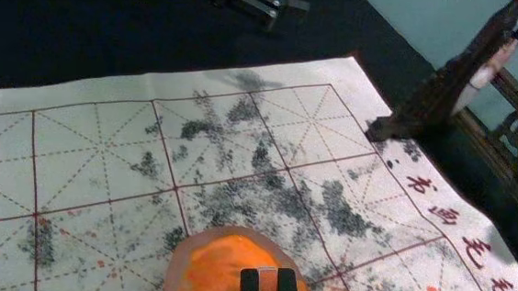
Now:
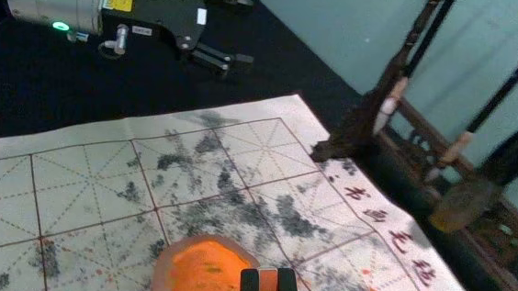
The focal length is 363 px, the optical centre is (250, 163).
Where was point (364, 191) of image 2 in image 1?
[430, 182]
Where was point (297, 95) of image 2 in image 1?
[352, 58]
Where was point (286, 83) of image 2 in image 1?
[339, 43]
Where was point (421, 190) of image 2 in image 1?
[513, 191]
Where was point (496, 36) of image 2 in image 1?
out of view
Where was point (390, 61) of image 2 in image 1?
[494, 16]
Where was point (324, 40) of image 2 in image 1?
out of view
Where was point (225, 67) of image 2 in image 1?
[273, 14]
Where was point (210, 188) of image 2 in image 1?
[243, 166]
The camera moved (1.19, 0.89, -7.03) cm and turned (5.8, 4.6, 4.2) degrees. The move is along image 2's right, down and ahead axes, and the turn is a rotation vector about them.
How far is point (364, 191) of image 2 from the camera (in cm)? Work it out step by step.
Match in image 1: (430, 182)
Lens distortion: small
Without the rotation = (430, 182) rotated by (-5.8, -4.6, -4.2) degrees = (399, 206)
Disparity in x = 399 − 364 = 35 px
Pixels from centre = 399 − 250 = 149 px
Depth = (focal length × move right − pixels from centre × move ahead) / disparity = (363 × 1.19 − 149 × (-7.03)) / 35 = (431.97 − (-1047.47)) / 35 = 1479.44 / 35 = 42.3 cm
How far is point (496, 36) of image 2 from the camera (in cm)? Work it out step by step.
Match in image 1: out of view, so can't triangulate
Depth ≈ 38.7 cm
